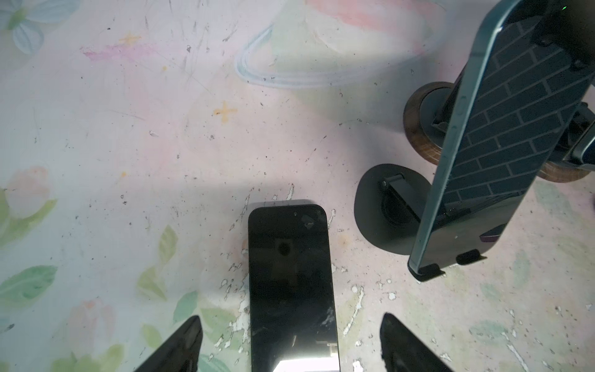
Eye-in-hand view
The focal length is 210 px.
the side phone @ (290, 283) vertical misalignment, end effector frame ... down by 2 inches
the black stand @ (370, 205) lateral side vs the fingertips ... right
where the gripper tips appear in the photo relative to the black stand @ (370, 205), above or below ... below
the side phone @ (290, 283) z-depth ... 7 inches
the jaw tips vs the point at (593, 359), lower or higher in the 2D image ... higher
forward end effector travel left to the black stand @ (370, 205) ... 5 inches
